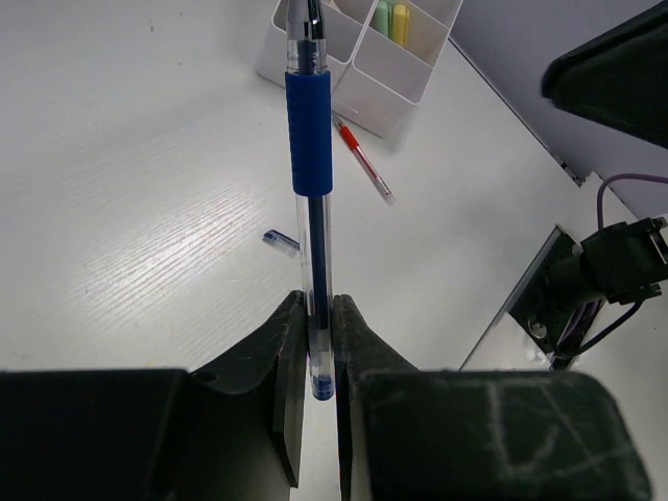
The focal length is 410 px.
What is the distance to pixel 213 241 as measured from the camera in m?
0.38

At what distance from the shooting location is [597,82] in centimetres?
15.0

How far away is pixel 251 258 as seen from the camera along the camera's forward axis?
15.31 inches

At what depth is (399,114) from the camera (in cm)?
48.5

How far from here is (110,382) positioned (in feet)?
0.11

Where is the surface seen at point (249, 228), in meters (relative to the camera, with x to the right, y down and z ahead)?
(-0.085, -0.028, 0.401)

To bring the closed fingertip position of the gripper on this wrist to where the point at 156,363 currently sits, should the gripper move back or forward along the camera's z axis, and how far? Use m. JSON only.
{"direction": "forward", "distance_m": 0.171}

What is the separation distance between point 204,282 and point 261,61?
0.27m

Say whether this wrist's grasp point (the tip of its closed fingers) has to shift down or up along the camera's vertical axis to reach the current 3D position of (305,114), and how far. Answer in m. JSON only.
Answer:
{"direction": "up", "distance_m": 0.048}

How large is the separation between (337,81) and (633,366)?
55.4cm

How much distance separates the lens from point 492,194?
0.58 metres

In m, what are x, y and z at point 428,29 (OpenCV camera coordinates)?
(0.110, -0.271, 0.485)

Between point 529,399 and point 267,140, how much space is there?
0.45m

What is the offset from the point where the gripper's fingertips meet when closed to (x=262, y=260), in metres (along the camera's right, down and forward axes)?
(-0.066, -0.012, 0.243)

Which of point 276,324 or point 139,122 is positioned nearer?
point 276,324

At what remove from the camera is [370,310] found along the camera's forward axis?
422 mm

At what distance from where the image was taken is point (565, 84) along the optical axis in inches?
5.92

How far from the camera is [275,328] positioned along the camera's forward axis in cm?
10.5

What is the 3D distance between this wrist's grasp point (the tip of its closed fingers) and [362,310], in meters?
0.27

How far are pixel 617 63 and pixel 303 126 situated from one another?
0.13 m

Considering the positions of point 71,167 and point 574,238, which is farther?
point 574,238

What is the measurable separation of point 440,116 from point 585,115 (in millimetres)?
469

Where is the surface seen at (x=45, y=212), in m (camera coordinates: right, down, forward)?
(-0.237, -0.036, 0.328)

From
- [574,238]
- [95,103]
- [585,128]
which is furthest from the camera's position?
[585,128]

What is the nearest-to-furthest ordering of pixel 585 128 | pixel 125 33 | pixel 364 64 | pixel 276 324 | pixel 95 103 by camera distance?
1. pixel 276 324
2. pixel 95 103
3. pixel 125 33
4. pixel 364 64
5. pixel 585 128

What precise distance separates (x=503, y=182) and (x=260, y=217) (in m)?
0.38

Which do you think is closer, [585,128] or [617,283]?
[617,283]
